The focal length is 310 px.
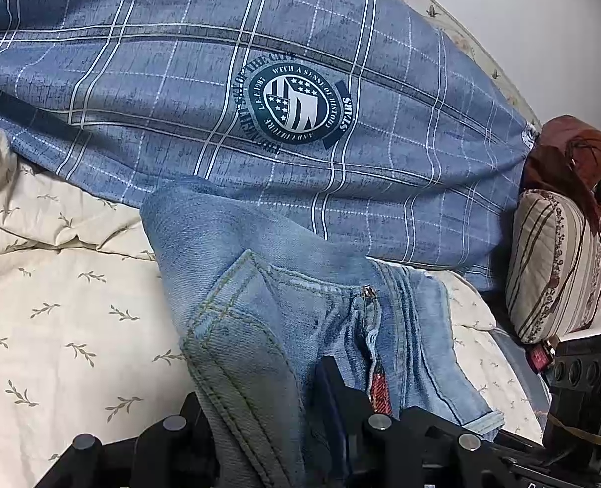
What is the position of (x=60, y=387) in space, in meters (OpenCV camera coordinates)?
(-0.151, 0.086, 0.131)

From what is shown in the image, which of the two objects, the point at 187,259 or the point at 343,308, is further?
the point at 343,308

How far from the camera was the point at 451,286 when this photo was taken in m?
0.465

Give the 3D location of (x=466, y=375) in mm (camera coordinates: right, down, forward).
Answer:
(214, 155, 314)

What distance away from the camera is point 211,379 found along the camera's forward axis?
0.079m

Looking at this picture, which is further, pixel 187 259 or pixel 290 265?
pixel 290 265

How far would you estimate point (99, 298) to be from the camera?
0.200 meters

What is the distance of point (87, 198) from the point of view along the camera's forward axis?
25.7cm

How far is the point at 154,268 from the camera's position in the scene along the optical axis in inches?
9.90

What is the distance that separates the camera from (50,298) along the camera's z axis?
17.4 centimetres

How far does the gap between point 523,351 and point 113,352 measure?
736 mm

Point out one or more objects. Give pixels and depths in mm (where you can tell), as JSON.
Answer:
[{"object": "cream leaf-print sheet", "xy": [2, 343]}, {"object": "blue plaid duvet", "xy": [225, 71], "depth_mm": 305}, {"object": "back pocket", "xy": [245, 358], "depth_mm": 89}, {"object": "striped pillow", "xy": [562, 264]}]

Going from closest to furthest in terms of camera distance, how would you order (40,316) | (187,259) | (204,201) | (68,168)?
(187,259) → (204,201) → (40,316) → (68,168)

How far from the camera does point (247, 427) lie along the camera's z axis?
78mm

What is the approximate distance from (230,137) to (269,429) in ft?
1.001

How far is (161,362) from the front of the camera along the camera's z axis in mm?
183

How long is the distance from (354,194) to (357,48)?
21.3cm

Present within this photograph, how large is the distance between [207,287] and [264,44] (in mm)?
341
